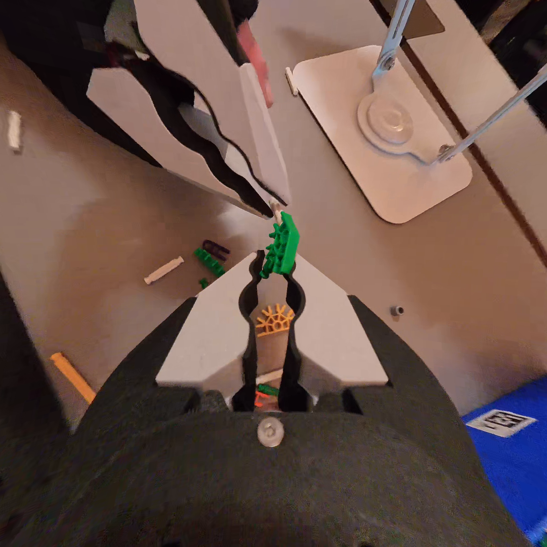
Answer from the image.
Is pixel (x=240, y=87) at less than 3.9 cm from the camera? (yes/no) Answer: no
Is pixel (x=428, y=303) at less than 50 cm from the camera? (yes/no) Answer: yes
Is pixel (x=498, y=136) at less than 60 cm from the camera? (yes/no) Answer: yes
Is pixel (x=471, y=389) at less than 12 cm from the camera? (yes/no) Answer: no
Is pixel (x=214, y=14) at less than 18 cm from the camera? (yes/no) Answer: yes
